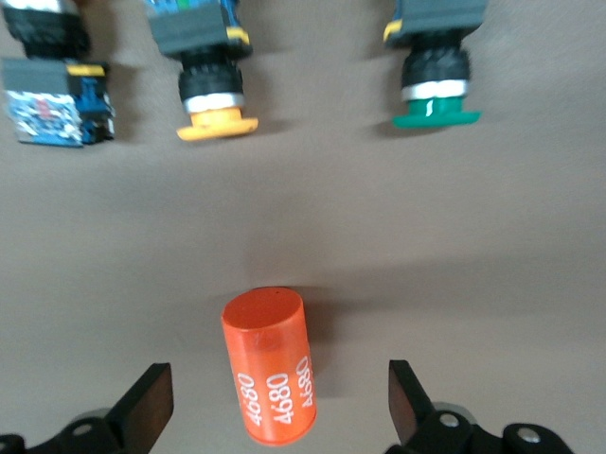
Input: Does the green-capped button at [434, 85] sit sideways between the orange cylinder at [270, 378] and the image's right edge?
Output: yes
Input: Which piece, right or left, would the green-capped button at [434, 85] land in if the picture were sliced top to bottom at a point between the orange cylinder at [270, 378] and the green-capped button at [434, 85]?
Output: right
